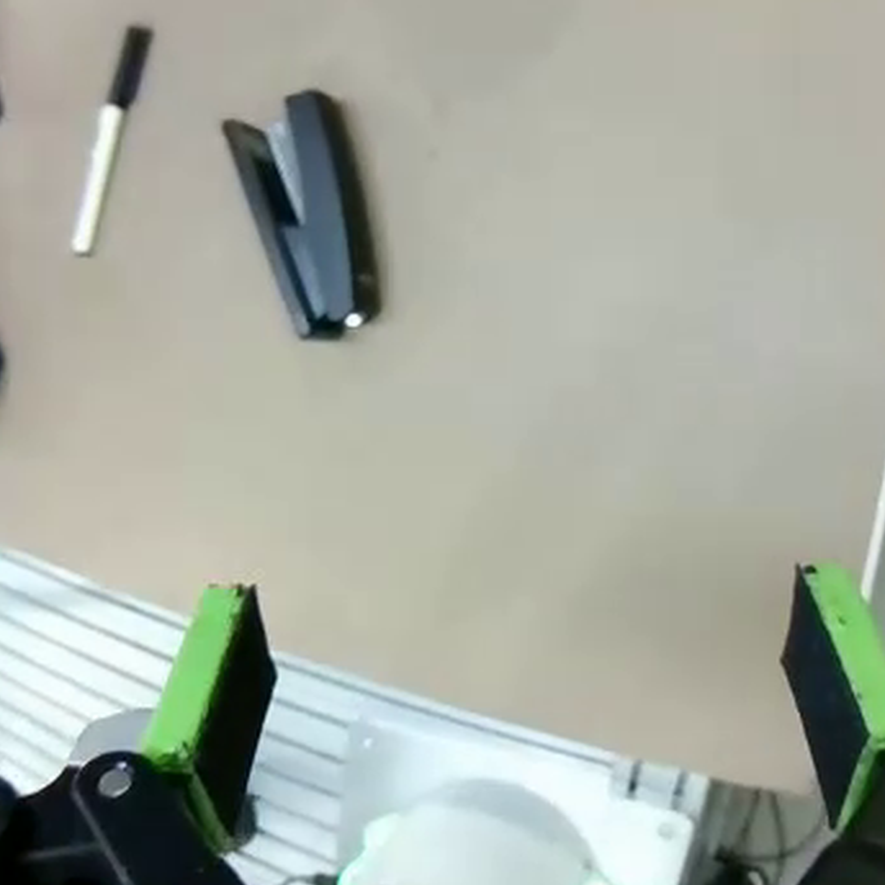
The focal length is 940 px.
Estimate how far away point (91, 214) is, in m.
0.517
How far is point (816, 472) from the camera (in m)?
0.371
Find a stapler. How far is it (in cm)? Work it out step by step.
Position in the image: (304, 209)
Edges: (259, 235), (364, 200)
Size in pixels = √((364 - 259)² + (235 - 200)²) = 111 px
Real size ≈ 5.3 cm
Distance = focal length · real size / size in pixels = 940 · 5.3 / 111 = 44.9 cm
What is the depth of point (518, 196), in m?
0.420
